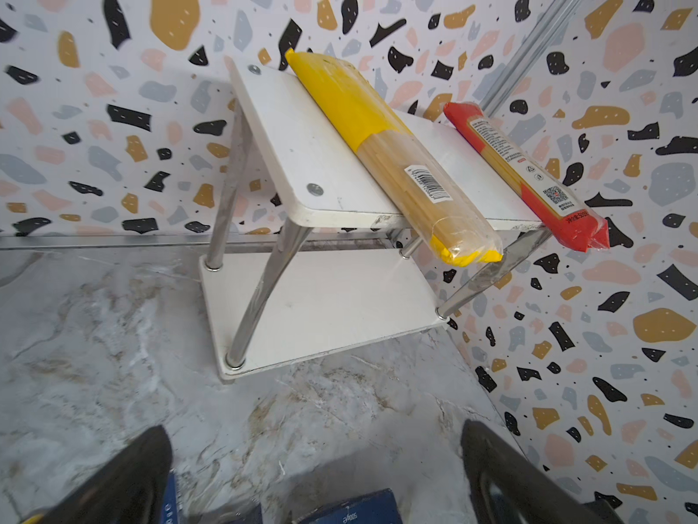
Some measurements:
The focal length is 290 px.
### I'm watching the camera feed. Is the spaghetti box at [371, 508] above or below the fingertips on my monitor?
The spaghetti box at [371, 508] appears below the fingertips in the photo.

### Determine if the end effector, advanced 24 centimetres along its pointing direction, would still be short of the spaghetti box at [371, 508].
No

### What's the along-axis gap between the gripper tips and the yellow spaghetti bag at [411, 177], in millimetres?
That'd be 169 millimetres.

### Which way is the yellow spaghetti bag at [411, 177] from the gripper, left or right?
My answer: right.

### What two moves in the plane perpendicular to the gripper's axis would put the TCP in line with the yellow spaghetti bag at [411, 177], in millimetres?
It's 72 millimetres to the right and 47 millimetres up.

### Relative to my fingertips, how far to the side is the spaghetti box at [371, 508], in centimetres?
Looks like 6.5 centimetres to the right.

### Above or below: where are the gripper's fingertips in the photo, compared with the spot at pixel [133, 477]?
In the photo, the gripper's fingertips are above the spot at pixel [133, 477].

